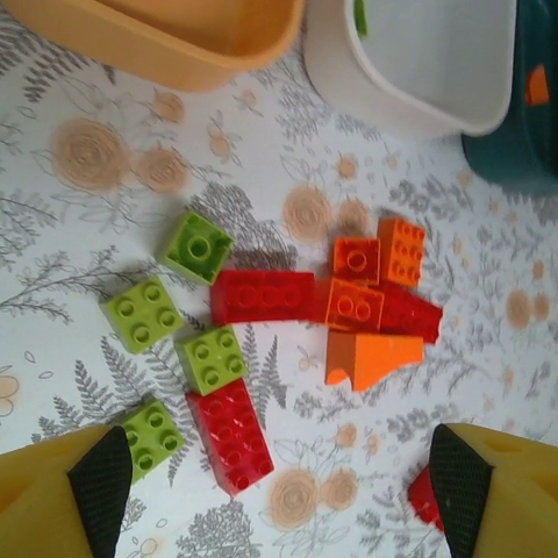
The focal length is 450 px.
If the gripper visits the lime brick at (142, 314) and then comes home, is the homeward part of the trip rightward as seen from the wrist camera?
Yes.
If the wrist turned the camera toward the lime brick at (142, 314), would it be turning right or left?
Left.
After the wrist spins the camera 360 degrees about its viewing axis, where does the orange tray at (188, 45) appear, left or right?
Left.
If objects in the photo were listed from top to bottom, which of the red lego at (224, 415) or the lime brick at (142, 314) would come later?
The red lego.
